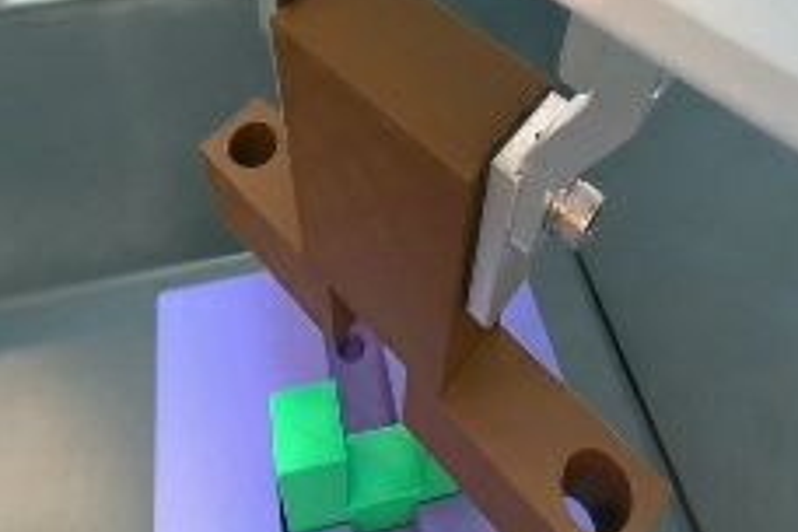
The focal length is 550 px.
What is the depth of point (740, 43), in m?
0.060
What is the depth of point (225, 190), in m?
0.215
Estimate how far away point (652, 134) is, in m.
0.381
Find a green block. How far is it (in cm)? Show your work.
Location: (309, 435)
Opposite edges: (274, 463), (344, 453)
Apparent size = sqrt((344 - 274)**2 + (463 - 453)**2) = 71 px
Actual size ~ 2.9 cm
Distance = focal length * actual size / apparent size = 550 * 2.9 / 71 = 22.5 cm
